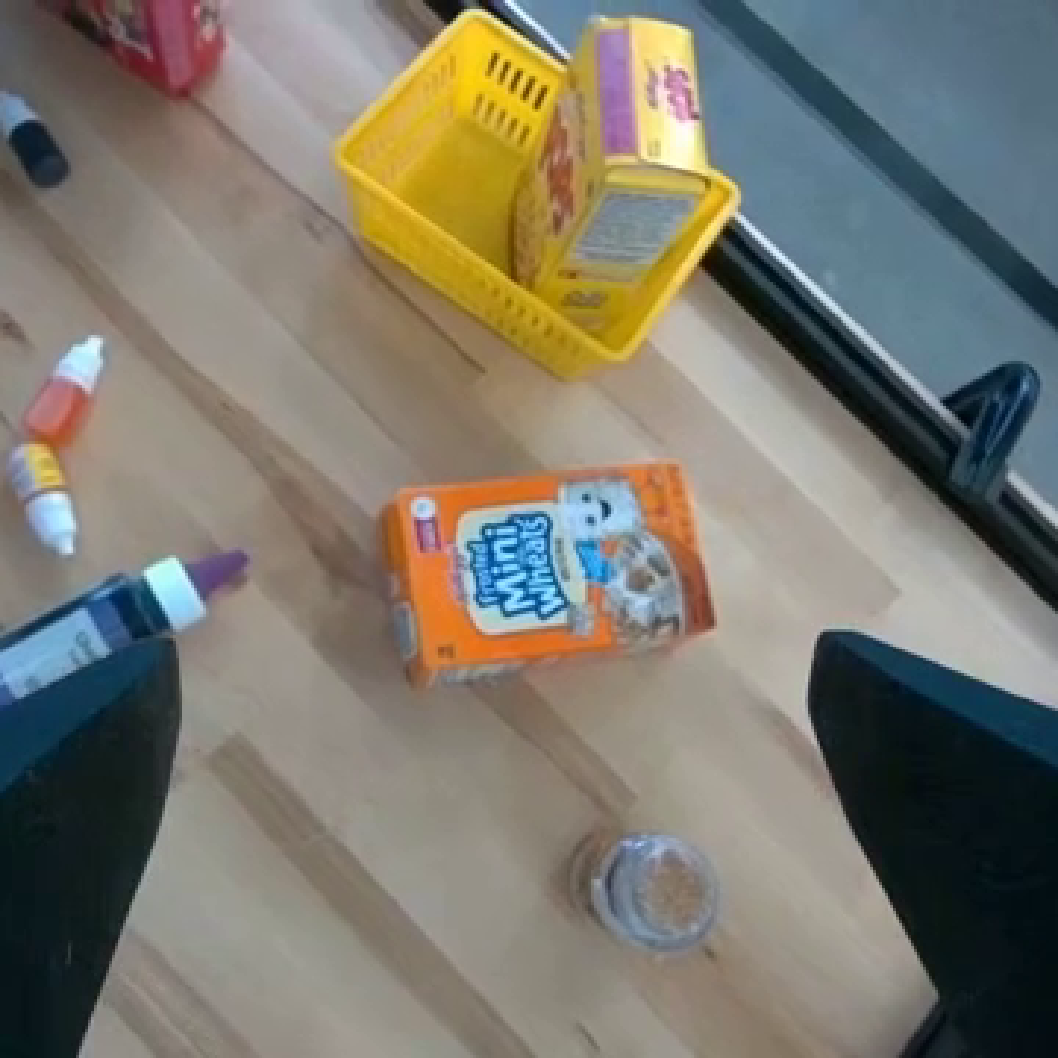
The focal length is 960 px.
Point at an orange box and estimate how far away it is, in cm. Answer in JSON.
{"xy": [548, 574], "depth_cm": 37.6}
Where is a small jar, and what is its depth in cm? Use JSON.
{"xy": [648, 891], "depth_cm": 33.2}
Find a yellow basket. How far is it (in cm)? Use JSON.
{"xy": [439, 151], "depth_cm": 46.8}
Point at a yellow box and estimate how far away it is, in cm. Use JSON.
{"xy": [615, 189], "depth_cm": 34.3}
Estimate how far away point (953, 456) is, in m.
0.451
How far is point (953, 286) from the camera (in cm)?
157.4
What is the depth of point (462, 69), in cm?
45.1
